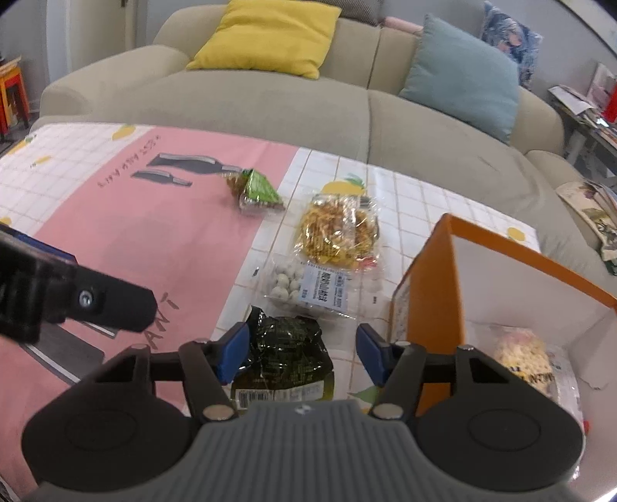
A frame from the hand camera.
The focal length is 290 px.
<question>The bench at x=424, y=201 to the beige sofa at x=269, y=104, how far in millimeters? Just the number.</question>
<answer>414</answer>
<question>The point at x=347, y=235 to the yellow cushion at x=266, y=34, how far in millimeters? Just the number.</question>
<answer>873</answer>
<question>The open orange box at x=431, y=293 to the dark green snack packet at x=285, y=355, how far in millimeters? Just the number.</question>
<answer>114</answer>
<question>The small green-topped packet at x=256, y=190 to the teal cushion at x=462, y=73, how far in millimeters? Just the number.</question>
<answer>966</answer>
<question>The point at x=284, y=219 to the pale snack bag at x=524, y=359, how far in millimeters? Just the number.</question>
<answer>308</answer>
